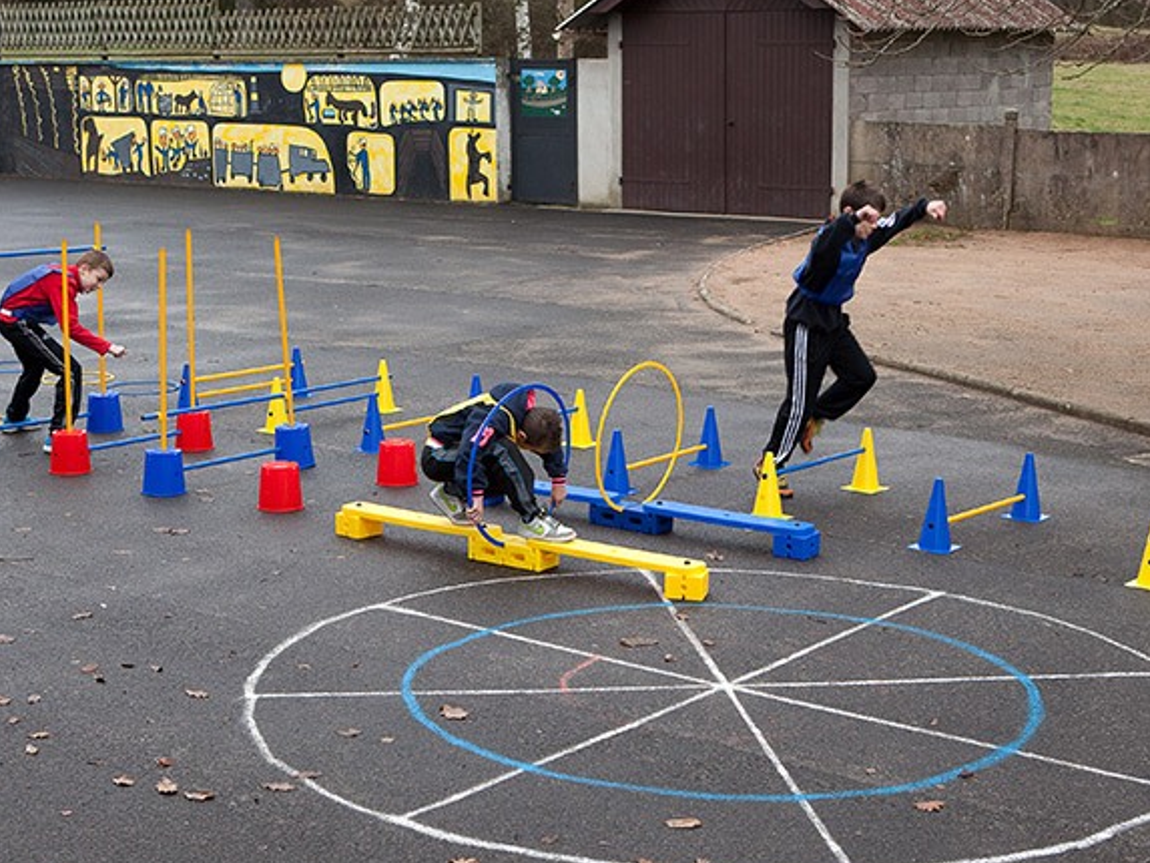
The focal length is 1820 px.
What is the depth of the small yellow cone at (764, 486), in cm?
1065.6
